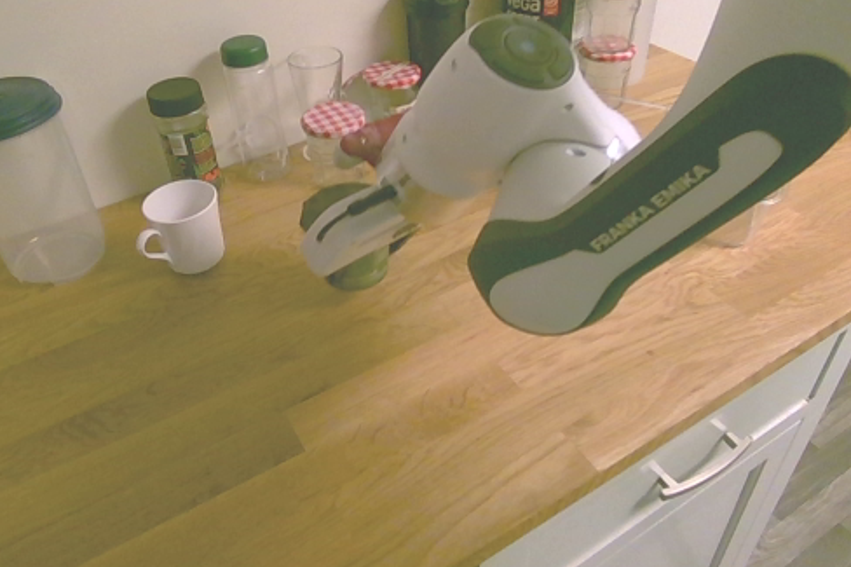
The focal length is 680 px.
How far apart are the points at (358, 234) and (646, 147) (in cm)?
25.5
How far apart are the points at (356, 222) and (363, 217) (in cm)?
0.8
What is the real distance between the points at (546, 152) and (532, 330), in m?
0.12
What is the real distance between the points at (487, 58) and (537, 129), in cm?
6.5
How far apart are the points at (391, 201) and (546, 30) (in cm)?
18.7
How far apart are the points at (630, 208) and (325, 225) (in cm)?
26.2
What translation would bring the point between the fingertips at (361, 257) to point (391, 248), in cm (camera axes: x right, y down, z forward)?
3.2, -0.9, 0.9
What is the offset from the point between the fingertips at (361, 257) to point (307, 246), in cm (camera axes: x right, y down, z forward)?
-4.2, -1.8, -14.4
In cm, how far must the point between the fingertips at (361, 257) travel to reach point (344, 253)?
16.3
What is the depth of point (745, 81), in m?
0.31
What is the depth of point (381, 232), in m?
0.59
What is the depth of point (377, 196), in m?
0.54
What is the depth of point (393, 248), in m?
0.74
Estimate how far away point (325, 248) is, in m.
0.57
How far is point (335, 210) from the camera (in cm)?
54.8
